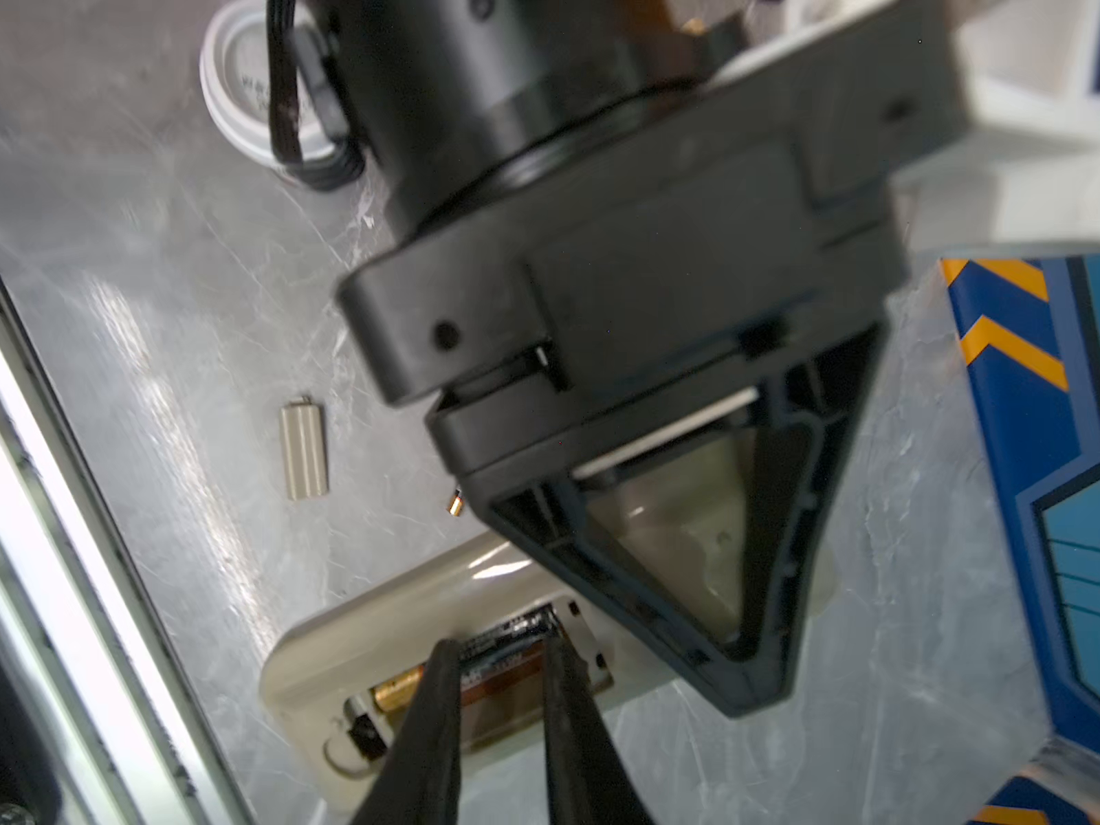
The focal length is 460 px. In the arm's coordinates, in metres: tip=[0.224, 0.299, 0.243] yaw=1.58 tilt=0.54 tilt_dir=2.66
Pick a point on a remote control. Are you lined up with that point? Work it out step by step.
Remote control: pixel (366, 644)
Going straight down, the gripper lands at: (494, 644)
Offset right in the picture ≈ -0.027 m
Offset up in the picture ≈ 0.001 m
Picture right, in the arm's axes = (cos(yaw), sin(yaw)) = (cos(1.58), sin(1.58)) = (-0.009, 1.000)
Picture up, in the arm's axes = (-sin(yaw), cos(yaw)) = (-1.000, -0.009)
Move = offset right × picture right + offset up × picture up = -0.027 × (-0.009, 1.000) + 0.001 × (-1.000, -0.009) = (-0.001, -0.027) m
Target = tip + move = (0.224, 0.299) + (-0.001, -0.027) = (0.223, 0.272) m
Distance to move = √((-0.001)² + (-0.027)²) = 0.027 m
Lined up (within 0.02 m)? 0.027 ≥ 0.02, so no
